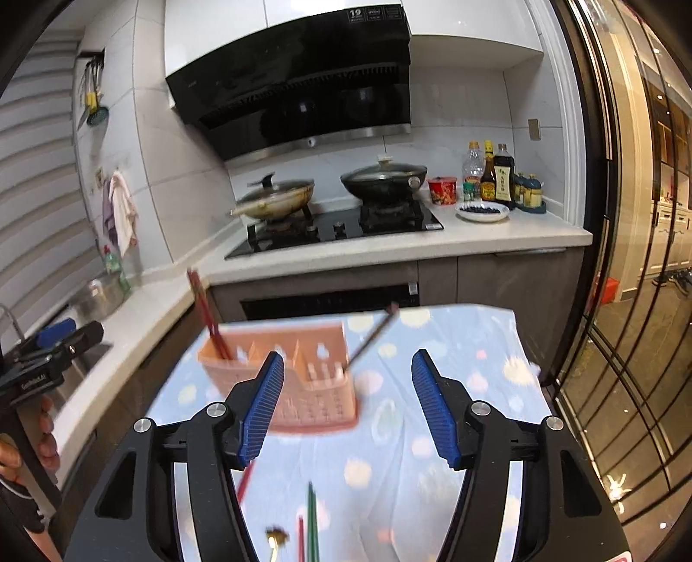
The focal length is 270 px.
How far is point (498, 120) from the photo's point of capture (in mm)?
941

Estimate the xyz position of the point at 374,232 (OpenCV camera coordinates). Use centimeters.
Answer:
(8.4, -18.7, 83.9)

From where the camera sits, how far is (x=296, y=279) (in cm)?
79.4

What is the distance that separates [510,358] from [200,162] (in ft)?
4.18

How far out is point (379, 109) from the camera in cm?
90.6

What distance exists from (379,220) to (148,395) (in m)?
0.90

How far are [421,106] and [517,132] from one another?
1.557ft

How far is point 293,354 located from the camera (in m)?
0.34

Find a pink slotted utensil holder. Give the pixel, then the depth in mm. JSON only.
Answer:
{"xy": [299, 376], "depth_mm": 278}

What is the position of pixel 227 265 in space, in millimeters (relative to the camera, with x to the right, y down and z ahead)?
(-401, -84, 829)

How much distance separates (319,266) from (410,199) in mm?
432

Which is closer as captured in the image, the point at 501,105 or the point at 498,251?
the point at 498,251

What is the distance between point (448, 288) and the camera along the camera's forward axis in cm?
77.3

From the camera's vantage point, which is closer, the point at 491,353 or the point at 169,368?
the point at 491,353

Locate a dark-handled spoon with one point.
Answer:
(370, 337)

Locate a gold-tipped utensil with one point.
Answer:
[276, 538]

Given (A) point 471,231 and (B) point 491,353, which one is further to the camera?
(A) point 471,231

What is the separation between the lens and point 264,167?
45.91 inches

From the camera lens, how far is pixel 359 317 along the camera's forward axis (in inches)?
21.46

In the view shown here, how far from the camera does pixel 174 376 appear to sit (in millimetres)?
466
